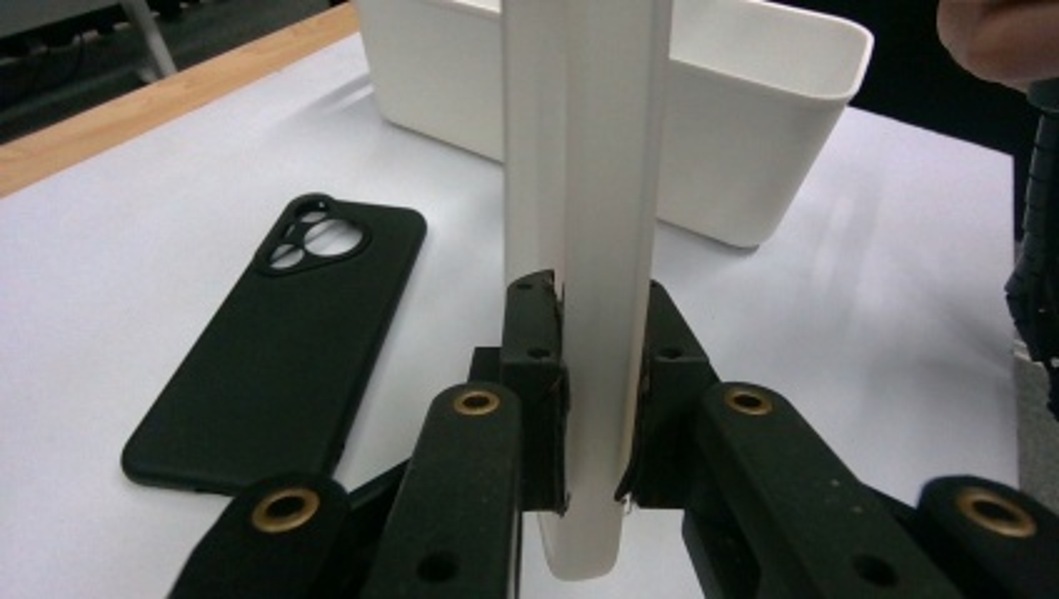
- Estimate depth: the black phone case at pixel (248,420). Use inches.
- 8.1 inches
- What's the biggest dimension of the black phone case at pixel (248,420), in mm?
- 161 millimeters
